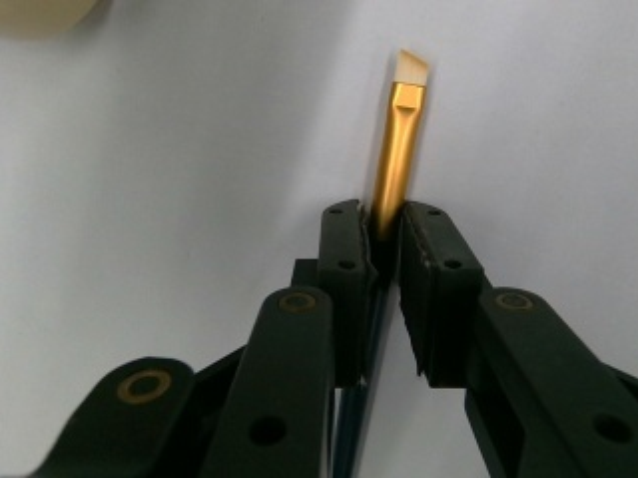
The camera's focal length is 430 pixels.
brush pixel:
(x=401, y=168)
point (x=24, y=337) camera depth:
12.0 cm
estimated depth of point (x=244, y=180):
10.4 cm
